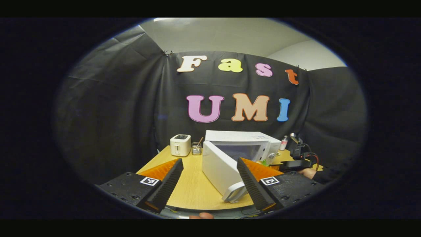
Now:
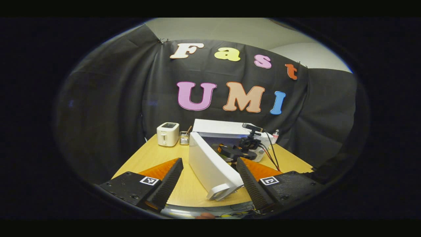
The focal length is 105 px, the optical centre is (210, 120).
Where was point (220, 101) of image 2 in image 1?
[228, 112]
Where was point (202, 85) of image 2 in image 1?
[210, 97]
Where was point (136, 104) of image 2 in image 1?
[148, 117]
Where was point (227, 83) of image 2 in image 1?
[233, 95]
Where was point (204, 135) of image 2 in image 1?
[216, 144]
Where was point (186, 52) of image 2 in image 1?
[192, 65]
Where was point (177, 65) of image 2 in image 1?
[185, 79]
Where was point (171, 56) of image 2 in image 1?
[178, 70]
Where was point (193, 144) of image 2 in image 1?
[205, 153]
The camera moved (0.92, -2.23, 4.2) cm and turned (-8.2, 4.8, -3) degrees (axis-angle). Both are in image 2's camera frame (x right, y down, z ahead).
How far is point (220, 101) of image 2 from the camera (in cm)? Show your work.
In image 1: (228, 112)
Lens distortion: small
Corrected for the turn = (228, 112) rotated by (8.2, -4.8, 3) degrees = (220, 98)
Disparity in y = 98 - 101 = -3 px, too small to triangulate
Depth ~ 83.9 cm
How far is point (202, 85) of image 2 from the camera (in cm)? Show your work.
In image 1: (210, 97)
Lens distortion: too large to triangulate
Depth ~ 78.8 cm
